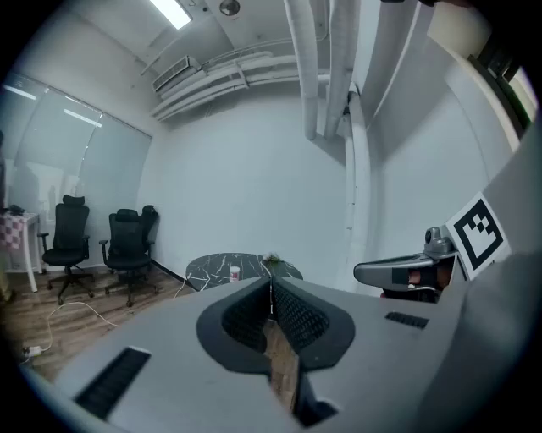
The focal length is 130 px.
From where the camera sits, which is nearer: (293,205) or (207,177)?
(293,205)

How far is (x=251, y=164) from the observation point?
1.429 metres

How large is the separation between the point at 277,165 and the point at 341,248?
107.0 centimetres

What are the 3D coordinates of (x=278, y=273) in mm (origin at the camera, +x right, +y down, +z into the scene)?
(55, 414, 865)

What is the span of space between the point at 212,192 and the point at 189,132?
1452 mm

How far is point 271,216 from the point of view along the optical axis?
1.317 metres

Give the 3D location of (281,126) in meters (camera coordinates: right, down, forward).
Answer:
(0.133, -1.071, 1.352)

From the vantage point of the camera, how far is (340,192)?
44.74 inches

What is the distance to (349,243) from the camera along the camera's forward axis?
2.430 ft

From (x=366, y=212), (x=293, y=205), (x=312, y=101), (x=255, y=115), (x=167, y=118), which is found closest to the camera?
(x=366, y=212)

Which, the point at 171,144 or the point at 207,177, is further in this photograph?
the point at 171,144

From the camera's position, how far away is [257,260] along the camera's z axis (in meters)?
1.088

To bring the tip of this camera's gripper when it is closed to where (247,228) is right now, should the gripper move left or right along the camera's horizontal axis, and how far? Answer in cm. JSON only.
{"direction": "left", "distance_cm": 25.8}

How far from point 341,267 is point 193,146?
251.7cm

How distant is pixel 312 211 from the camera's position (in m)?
1.203

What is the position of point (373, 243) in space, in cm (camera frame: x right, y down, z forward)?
(71.9, 19.8, 74.2)

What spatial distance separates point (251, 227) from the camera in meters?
1.374

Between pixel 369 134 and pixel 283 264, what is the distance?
1280 mm

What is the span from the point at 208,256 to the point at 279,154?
1.254 metres

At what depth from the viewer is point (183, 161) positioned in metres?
1.825

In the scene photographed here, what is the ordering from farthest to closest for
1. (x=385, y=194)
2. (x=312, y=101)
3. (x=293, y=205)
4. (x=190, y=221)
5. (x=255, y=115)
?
(x=190, y=221), (x=255, y=115), (x=293, y=205), (x=312, y=101), (x=385, y=194)

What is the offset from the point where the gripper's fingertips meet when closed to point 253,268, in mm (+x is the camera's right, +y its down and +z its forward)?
(-133, 341, 797)

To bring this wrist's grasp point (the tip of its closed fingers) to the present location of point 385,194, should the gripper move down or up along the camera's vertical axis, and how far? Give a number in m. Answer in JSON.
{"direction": "up", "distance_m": 0.205}

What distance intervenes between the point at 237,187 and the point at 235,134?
79.0cm

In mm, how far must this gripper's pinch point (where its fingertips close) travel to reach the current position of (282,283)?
15

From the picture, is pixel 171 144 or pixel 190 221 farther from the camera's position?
pixel 171 144

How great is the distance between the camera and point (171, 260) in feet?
5.926
